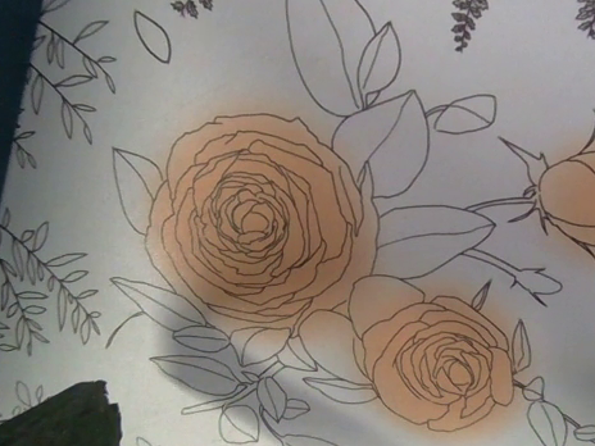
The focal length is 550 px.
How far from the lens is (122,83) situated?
9.8 centimetres

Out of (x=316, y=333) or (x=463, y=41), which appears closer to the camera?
(x=463, y=41)

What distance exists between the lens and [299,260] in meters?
0.099

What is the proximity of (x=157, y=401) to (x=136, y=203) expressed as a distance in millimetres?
41

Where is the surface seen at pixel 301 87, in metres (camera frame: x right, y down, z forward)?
(0.001, -0.022, 0.090)

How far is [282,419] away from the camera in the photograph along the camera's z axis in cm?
10.9

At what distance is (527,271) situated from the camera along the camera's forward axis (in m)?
0.088

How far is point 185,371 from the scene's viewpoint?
0.111 meters

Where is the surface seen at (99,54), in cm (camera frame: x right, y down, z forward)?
(-3.3, -2.9, 9.8)

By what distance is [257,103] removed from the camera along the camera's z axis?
0.304 ft

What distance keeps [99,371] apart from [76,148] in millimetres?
45

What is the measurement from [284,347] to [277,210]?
0.026 metres

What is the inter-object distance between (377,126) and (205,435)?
2.80 inches

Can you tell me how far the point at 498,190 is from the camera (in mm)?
86

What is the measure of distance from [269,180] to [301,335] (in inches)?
1.16

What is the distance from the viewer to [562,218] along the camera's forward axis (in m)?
0.084

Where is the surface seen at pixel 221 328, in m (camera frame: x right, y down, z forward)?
(-0.014, 0.020, 0.107)

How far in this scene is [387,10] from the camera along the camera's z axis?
3.28 inches

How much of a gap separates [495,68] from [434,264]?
1.32 inches

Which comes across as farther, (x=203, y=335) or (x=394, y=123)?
(x=203, y=335)
